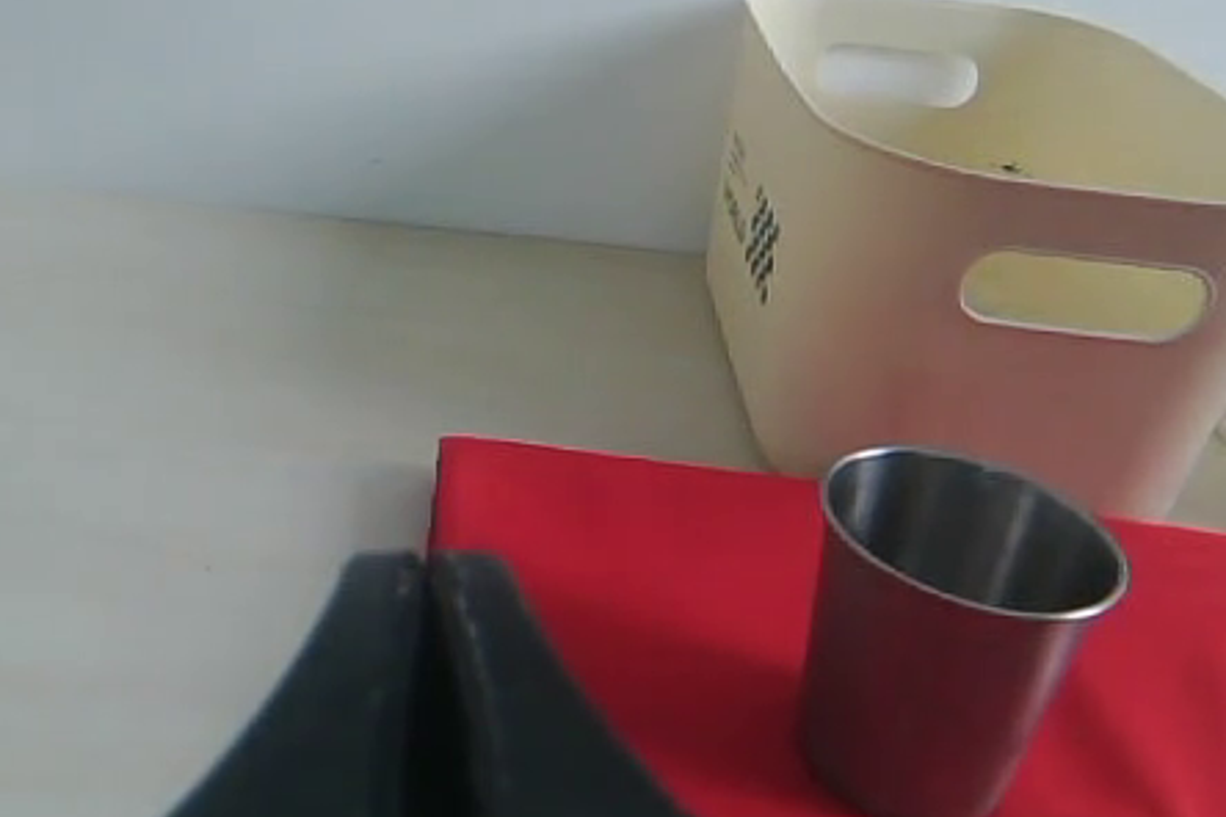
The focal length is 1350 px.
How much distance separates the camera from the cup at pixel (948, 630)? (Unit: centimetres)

It's about 32.9 cm away.

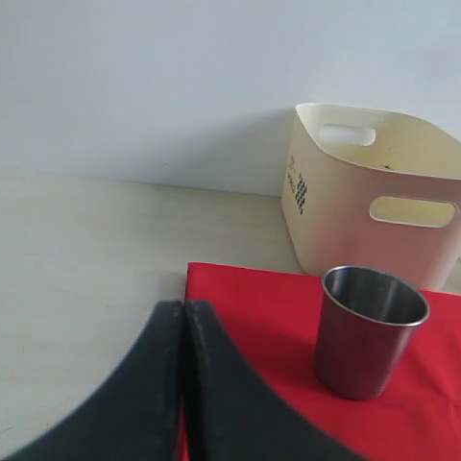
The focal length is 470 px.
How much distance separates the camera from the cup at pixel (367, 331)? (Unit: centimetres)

It's about 32.6 cm away.

